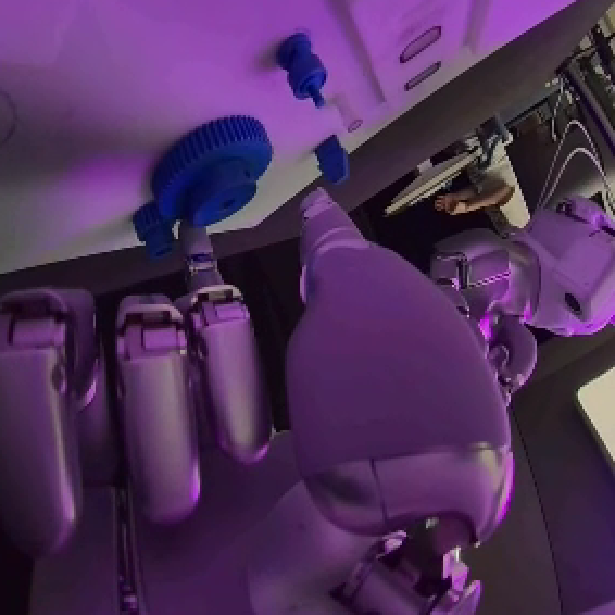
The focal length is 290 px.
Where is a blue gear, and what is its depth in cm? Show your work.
Location: (214, 170)
Endpoints: (159, 208), (265, 137)
Size in the image = sqrt((265 - 159)^2 + (208 - 137)^2) = 128 px
Physical size ≈ 5.5 cm
Distance = focal length * physical size / size in the image = 290 * 5.5 / 128 = 12.5 cm
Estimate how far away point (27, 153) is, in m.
0.067
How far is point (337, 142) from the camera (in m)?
0.195
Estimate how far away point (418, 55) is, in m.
0.124
